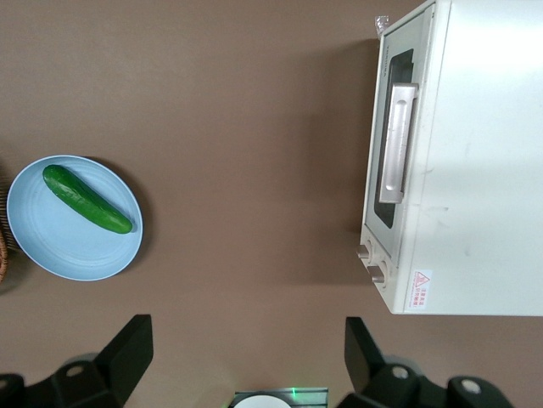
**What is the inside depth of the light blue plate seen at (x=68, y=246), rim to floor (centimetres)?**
1.9

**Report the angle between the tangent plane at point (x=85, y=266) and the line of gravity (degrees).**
64

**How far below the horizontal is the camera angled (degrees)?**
74

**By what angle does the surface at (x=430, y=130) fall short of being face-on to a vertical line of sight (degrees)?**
7

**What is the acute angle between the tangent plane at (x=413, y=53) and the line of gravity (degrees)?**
5

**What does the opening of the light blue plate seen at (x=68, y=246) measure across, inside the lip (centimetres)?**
20.7

